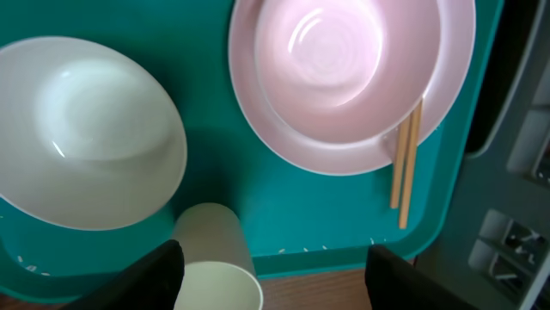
### Give me the difference in range between the spot at pixel 343,162 and the spot at pixel 81,97, the first being farther.
4.3 centimetres

### How far does the spot at pixel 381,65 lie from the point of view of this shot?
22.3 centimetres

### Measured from the camera, is the spot at pixel 19,50 farther than the spot at pixel 381,243?
nope

### distance the spot at pixel 81,97 and the spot at pixel 518,284
36.0 centimetres

### Along the viewing direction, how far away is the spot at pixel 518,284?
21.9 centimetres

### How far back from the lens is the spot at pixel 423,169?
27.1 centimetres

